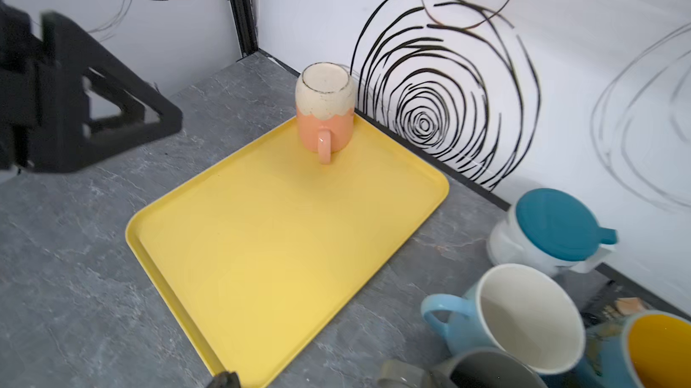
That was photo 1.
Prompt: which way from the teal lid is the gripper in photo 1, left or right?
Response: left

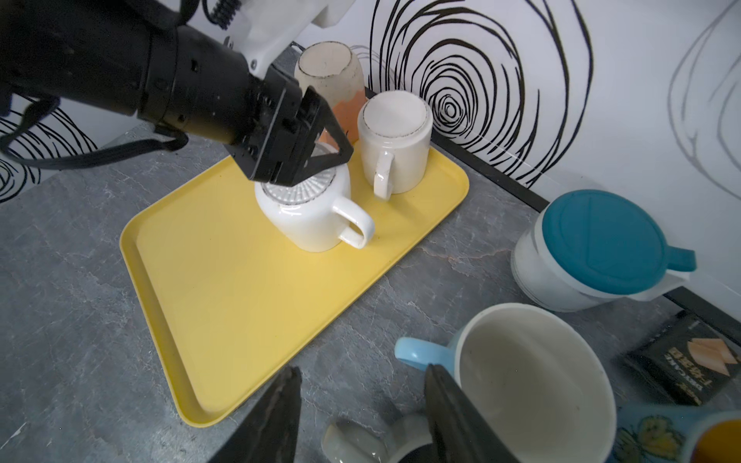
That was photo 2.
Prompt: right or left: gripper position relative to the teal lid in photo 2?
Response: left

